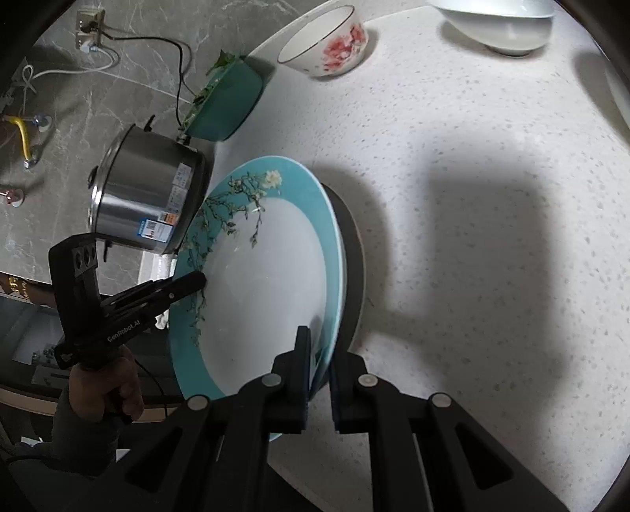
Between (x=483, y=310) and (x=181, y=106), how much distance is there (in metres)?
0.753

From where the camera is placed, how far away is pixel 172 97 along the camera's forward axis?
44.0 cm

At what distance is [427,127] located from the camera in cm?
13.4

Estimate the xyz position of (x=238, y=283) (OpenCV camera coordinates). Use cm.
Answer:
(-7.0, 1.2, 20.9)

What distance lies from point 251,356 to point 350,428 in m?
0.132

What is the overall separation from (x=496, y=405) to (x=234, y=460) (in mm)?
123

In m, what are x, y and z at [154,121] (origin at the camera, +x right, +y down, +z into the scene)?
(-0.424, -0.391, 0.429)

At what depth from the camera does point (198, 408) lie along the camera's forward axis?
6.0 centimetres

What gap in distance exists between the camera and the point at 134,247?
0.345 metres

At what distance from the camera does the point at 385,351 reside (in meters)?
0.133

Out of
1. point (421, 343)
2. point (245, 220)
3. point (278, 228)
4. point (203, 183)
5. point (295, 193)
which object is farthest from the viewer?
point (203, 183)

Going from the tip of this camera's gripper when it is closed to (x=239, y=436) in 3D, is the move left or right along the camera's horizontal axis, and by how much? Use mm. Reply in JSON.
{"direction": "left", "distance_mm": 21}

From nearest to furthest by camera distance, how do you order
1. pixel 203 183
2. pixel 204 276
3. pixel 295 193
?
pixel 295 193, pixel 204 276, pixel 203 183

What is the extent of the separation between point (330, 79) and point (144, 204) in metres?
0.330

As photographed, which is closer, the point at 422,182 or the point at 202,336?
the point at 422,182

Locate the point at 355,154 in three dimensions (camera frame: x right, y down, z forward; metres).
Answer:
(0.032, -0.093, 0.173)

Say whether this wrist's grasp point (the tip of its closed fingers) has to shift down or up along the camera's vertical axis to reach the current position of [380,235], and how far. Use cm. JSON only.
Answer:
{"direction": "up", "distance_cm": 5.9}

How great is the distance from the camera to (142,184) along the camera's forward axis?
0.293m

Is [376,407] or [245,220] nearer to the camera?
[376,407]

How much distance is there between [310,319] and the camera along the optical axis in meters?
0.146

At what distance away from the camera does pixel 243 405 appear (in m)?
0.063

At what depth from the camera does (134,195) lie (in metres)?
0.289

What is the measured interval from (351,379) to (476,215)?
108mm

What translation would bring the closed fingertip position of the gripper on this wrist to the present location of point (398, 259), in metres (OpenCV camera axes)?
(0.049, -0.043, 0.009)

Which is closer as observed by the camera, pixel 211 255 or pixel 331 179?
pixel 331 179

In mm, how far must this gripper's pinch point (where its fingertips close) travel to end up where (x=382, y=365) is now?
44

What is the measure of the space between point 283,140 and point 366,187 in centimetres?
14.3
